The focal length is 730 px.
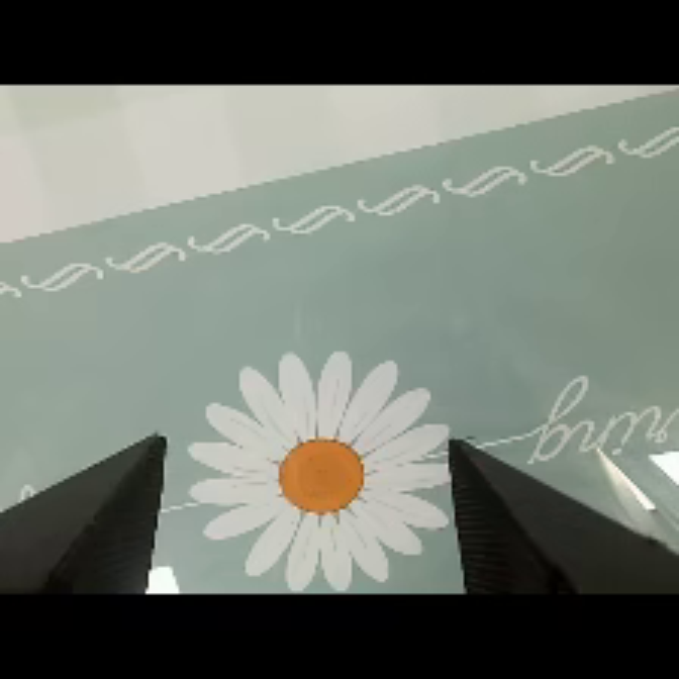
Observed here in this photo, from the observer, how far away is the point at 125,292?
11.84 inches

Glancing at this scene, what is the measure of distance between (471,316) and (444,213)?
0.150 feet

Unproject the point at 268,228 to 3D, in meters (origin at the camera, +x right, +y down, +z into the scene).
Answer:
(-0.019, -0.050, 0.295)

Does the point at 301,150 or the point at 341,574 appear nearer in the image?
the point at 301,150

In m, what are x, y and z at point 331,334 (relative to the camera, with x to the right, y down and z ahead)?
(0.007, -0.007, 0.309)

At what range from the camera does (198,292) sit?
30.2cm

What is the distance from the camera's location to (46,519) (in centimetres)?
8.5

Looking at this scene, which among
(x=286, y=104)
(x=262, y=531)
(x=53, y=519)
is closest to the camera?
(x=53, y=519)

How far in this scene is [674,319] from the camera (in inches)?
12.29

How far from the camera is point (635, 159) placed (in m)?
0.291

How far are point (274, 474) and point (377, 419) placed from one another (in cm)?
5.3

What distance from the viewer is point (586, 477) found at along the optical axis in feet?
1.096

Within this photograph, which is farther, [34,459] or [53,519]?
[34,459]

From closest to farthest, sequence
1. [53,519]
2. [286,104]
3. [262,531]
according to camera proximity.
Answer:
[53,519] → [286,104] → [262,531]

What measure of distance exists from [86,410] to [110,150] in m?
0.111

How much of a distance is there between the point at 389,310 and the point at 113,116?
0.439 ft

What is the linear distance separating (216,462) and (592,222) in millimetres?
190

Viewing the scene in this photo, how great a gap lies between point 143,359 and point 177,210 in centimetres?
6.5

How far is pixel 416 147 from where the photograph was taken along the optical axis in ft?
0.940

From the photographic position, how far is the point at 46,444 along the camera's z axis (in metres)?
0.320

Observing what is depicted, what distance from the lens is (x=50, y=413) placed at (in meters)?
0.316

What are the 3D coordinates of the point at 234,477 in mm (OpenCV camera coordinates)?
(-37, 57, 328)
